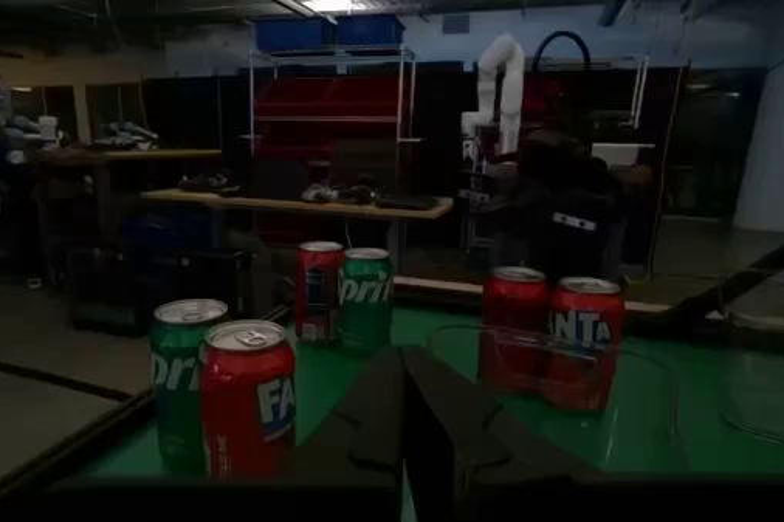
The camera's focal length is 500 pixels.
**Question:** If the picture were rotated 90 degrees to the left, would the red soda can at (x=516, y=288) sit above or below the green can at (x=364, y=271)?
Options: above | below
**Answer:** above

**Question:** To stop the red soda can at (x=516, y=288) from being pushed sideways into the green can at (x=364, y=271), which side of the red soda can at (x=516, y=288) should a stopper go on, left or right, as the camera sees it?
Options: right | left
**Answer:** left

